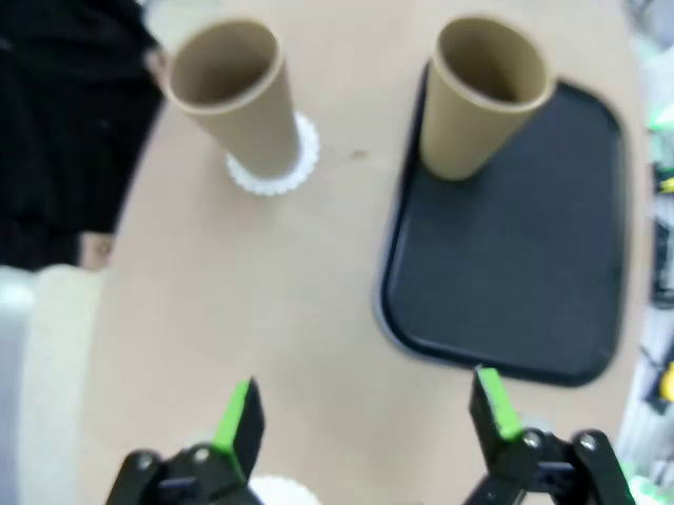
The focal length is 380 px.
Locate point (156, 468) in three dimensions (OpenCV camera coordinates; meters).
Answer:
(-0.046, 0.053, 0.080)

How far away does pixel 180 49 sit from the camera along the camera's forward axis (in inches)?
9.22

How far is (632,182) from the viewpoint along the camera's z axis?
13.84 inches

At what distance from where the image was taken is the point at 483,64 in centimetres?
27.3

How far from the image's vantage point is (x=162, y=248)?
38.0 cm

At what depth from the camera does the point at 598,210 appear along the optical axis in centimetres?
35.0

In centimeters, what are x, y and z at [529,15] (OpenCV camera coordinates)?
(26.2, -33.3, 40.1)

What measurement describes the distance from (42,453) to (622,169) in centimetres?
216.3

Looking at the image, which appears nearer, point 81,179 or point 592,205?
point 592,205

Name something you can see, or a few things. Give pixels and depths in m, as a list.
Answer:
- lacy white coaster [306,146]: 0.384 m

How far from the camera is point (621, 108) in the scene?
0.37 m

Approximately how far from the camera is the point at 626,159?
0.35 meters

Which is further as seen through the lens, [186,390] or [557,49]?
[557,49]

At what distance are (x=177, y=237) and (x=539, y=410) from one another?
410mm

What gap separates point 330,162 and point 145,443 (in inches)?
14.16

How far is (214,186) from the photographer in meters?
0.39

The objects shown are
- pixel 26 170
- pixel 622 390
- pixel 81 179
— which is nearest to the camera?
pixel 622 390

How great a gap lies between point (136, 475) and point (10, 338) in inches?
78.16
